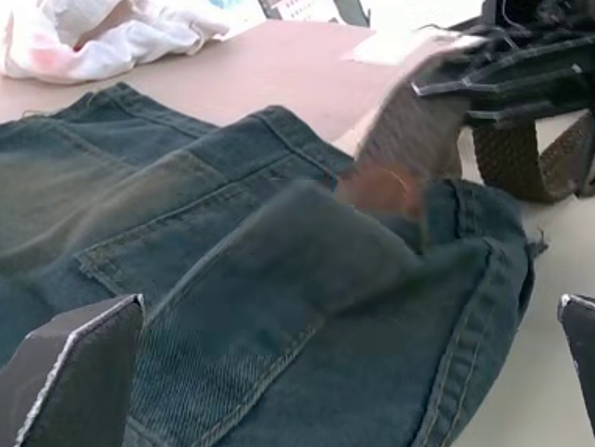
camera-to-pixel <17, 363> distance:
0.073 m
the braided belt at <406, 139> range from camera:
0.251 m
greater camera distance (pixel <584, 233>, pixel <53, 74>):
Pixel <53, 74>
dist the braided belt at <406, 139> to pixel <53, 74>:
0.390 m
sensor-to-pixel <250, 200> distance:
0.315 m
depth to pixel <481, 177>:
0.326 m
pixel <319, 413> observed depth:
0.195 m
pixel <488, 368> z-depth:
0.202 m
